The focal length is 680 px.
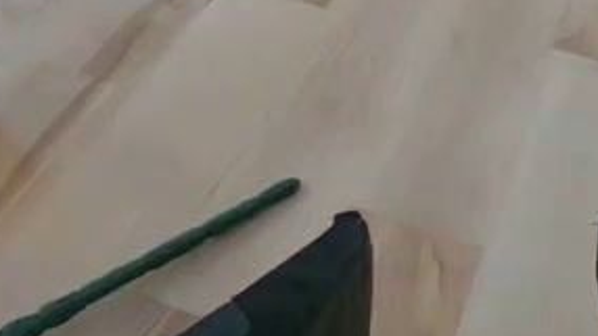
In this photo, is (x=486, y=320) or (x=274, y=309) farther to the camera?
(x=486, y=320)

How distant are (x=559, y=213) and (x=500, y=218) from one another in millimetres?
19

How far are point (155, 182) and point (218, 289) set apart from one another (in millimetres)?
44

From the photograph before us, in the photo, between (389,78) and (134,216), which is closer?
(134,216)

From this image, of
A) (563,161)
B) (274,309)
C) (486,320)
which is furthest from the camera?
(563,161)

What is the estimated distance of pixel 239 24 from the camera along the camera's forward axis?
0.26 metres

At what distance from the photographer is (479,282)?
7.56 inches

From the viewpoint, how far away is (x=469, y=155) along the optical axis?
21.8cm

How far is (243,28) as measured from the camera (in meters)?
0.26

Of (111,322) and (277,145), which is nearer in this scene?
(111,322)

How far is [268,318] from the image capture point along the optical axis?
2.91 inches

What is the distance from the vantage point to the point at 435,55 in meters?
0.25

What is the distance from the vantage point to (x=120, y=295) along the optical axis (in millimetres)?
202

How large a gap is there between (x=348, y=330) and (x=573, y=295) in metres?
0.12

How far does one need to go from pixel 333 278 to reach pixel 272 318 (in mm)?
11

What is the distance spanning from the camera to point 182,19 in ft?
0.88

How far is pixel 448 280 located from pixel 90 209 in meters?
0.11

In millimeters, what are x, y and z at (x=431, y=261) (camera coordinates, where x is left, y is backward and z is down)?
(-39, -197, 28)

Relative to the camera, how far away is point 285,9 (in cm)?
26.7

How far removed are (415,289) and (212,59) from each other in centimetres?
11.5

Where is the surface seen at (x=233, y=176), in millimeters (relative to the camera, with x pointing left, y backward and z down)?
(20, -222, 2)

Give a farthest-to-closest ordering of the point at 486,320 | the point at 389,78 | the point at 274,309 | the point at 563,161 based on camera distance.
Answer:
1. the point at 389,78
2. the point at 563,161
3. the point at 486,320
4. the point at 274,309

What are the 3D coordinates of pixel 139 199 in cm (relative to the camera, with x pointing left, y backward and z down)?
(4.7, -22.1, 0.9)
